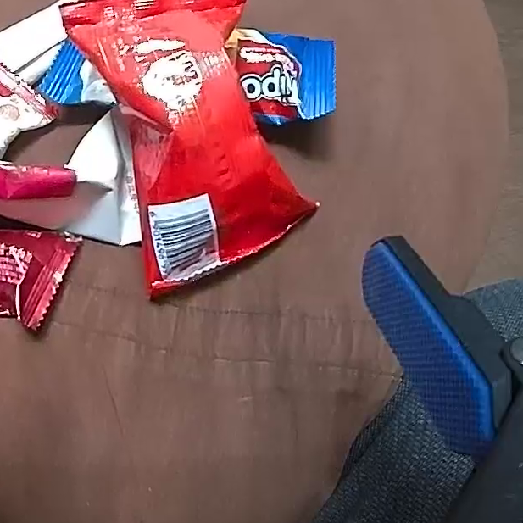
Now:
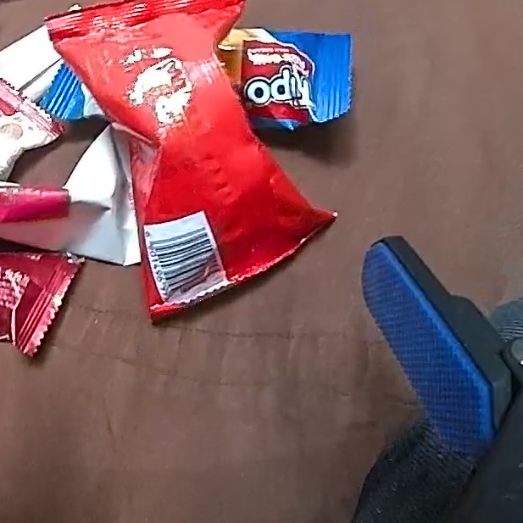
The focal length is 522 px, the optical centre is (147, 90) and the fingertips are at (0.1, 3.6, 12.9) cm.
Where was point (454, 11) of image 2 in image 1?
[429, 26]
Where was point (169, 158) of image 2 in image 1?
[180, 143]
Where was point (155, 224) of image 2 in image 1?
[160, 205]
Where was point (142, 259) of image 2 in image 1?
[144, 239]
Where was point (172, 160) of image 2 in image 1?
[182, 146]
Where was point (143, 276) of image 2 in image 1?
[143, 255]
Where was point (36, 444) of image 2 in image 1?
[40, 420]
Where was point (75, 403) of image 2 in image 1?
[78, 378]
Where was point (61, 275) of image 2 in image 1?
[61, 253]
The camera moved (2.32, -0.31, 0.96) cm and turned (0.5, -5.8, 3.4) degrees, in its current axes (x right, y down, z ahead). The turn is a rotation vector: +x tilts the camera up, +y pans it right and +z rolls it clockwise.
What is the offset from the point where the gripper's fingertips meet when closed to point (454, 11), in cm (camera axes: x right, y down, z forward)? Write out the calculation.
Match in image 1: (429, 26)
Lens distortion: too large to triangulate
Depth by eye ≈ 25.8 cm
Right of the camera ≈ 17.5 cm
Down from the camera ≈ -4.5 cm
Offset = (right, down, depth) - fingertips = (17.5, -4.5, 25.8) - (0.1, 3.6, 12.9) = (17.4, -8.1, 12.9) cm
Is that point where the fingertips would close? no
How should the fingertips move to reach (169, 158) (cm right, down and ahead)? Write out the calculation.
Match in image 1: (180, 143)
Lens distortion: small
Corrected for the turn = (180, 143) rotated by (-0.5, 5.8, -3.4) degrees = (237, 145)
Parallax in x = 237 - 169 = 68 px
Pixels from centre = 237 - 147 = 90 px
Depth = (focal length × move right - pixels from centre × move ahead) / parallax = (522 × 2.32 - 90 × 0.96) / 68 = (1211.04 - 86.4) / 68 = 1124.64 / 68 = 16.5 cm
Right of the camera = (x - centre x) × depth / focal length = (169 - 147) × 16.5 / 522 = 0.7 cm
Down from the camera = (y - centre y) × depth / focal length = (158 - 90) × 16.5 / 522 = 2.1 cm
Offset = (right, down, depth) - fingertips = (0.7, 2.1, 16.5) - (0.1, 3.6, 12.9) = (0.6, -1.5, 3.6) cm
Is that point where the fingertips would close? no
